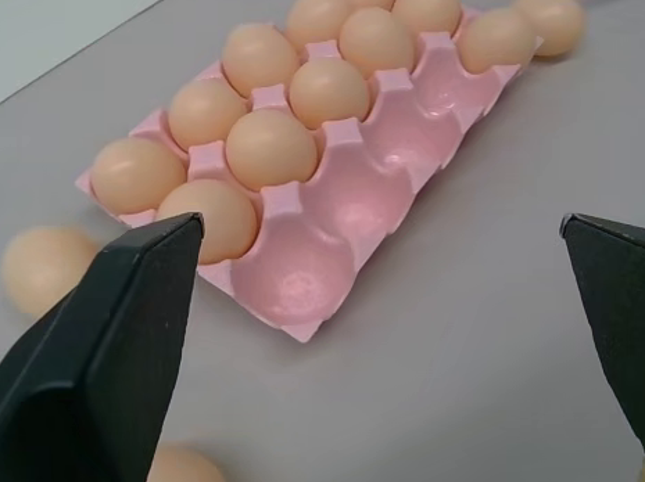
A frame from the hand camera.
* **the egg at 271,150 width (real):** 4.0cm
* **distance camera to the egg at 271,150:** 23.7cm
